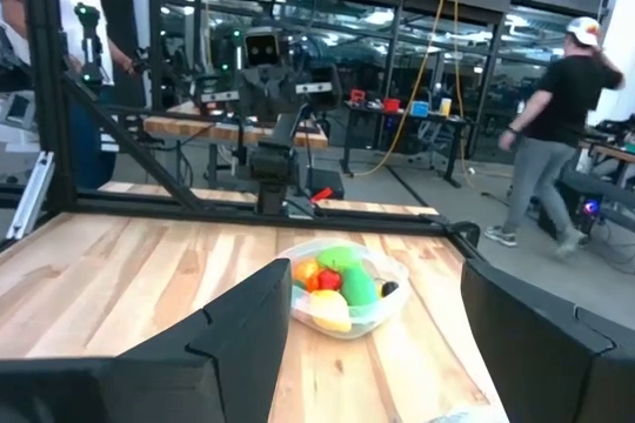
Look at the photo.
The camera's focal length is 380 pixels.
Prompt: In the gripper's own frame, what is the left/right and up/down move toward the small green toy melon near column 359, row 291?
Response: 3 mm left, 199 mm down

Prompt: How far does the TCP still need to travel forward to reach the level of the small green toy melon near column 359, row 291?
Response: 302 mm

